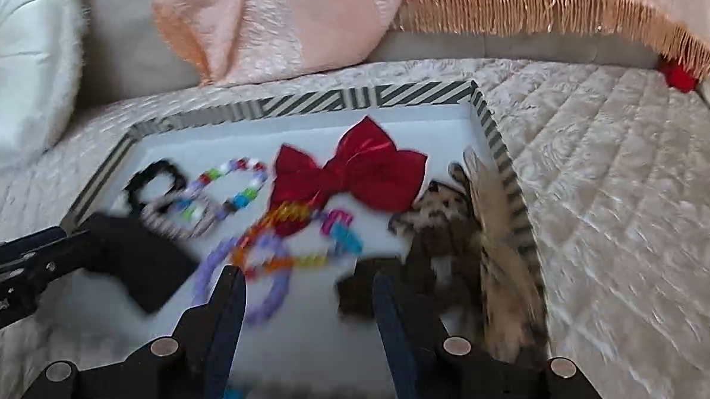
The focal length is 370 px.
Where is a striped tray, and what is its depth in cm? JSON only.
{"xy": [305, 348], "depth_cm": 18.2}
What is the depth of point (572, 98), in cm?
26.9
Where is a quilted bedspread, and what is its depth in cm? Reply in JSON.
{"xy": [592, 144], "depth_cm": 22.5}
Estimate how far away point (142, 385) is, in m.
0.063
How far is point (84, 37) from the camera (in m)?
0.449
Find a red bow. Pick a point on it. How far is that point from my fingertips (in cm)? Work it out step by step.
Where the fingertips would meet: at (305, 285), depth ≈ 12.9 cm
Red bow: at (384, 176), depth ≈ 22.4 cm
Forward = object depth − fingertip depth = 22.4 − 12.9 = 9.5 cm
Right of the fingertips ≈ 4.9 cm
Down from the fingertips ≈ -4.1 cm
Total distance = √(forward² + right² + down²) = √(9.5² + 4.9² + (-4.1)²) = 11.4 cm
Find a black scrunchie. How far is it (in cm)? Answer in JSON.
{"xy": [159, 168], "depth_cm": 32.2}
